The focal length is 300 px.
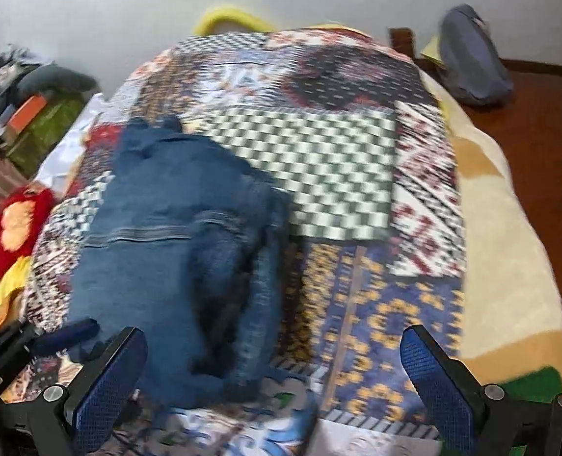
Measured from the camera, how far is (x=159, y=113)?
572 mm

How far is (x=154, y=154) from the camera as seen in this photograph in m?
0.30

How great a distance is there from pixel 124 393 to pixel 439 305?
23.0cm

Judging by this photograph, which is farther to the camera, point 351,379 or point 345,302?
point 345,302

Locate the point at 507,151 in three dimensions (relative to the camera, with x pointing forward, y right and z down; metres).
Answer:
(0.895, 0.872, -0.302)

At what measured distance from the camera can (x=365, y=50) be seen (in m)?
0.50

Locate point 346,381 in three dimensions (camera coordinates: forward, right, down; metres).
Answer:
(0.218, 0.054, 0.124)

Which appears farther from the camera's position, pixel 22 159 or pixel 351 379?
pixel 22 159

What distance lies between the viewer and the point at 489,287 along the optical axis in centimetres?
20.5

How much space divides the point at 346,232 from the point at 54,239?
21.06 inches

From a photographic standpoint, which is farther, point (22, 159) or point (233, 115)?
point (22, 159)

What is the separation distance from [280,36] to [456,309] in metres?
0.67

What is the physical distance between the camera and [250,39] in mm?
633

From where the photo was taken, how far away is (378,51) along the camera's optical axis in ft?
1.70

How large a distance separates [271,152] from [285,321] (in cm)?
21.5

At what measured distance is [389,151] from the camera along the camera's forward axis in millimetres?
329

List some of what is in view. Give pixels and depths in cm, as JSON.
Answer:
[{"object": "grey bag", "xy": [470, 55], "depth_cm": 94.9}]

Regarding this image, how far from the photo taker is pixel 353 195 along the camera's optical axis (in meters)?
0.31
